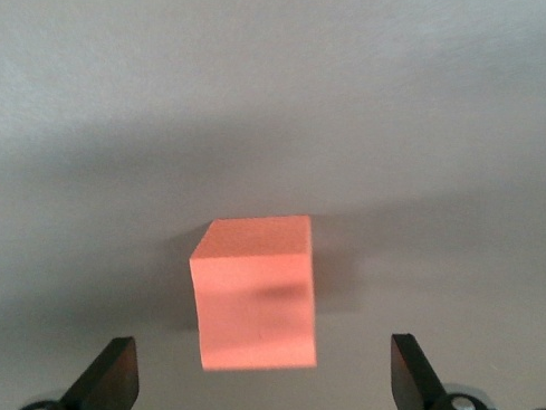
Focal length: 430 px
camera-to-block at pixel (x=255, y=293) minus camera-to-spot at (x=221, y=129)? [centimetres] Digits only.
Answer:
-4.9
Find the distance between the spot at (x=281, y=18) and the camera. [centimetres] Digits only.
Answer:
23.1
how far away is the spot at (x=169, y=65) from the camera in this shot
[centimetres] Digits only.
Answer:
23.7
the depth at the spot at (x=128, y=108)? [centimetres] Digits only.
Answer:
24.5
